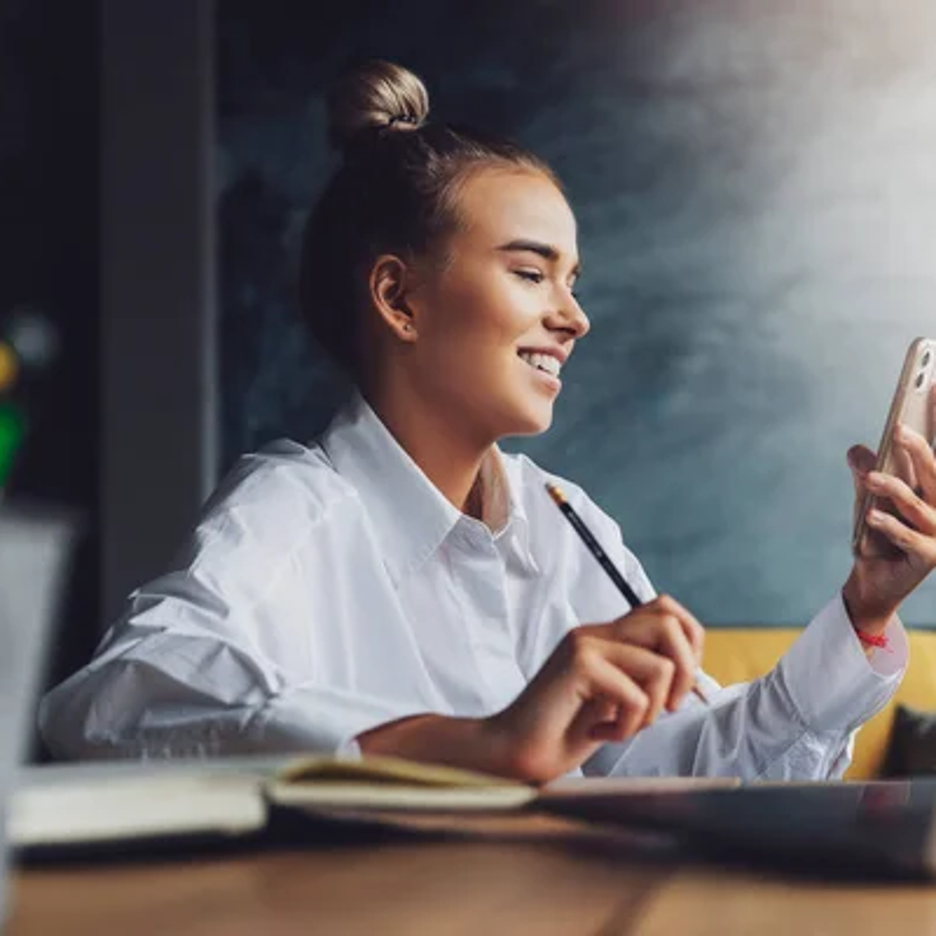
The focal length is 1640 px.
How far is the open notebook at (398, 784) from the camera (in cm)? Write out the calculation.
Endpoints: (8, 811), (729, 784)
Real size ~ 25.1 cm
Size in the image = sqrt((729 - 8)**2 + (811 - 784)**2) = 722 px
Distance from the camera = focal length * real size / size in the image = 1640 * 25.1 / 722 = 57.0 cm
